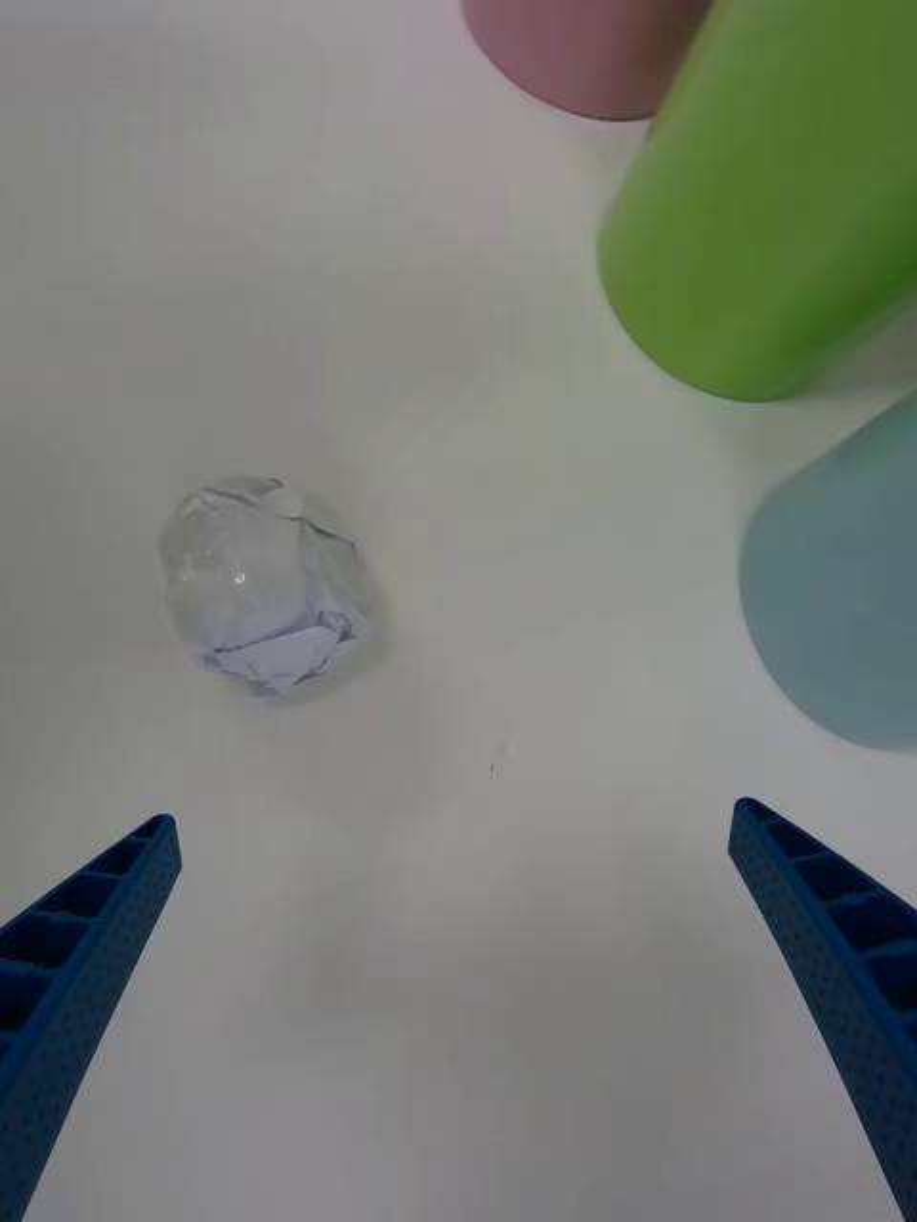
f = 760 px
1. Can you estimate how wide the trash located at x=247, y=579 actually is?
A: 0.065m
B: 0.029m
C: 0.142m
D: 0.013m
A
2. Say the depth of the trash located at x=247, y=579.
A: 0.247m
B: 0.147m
A
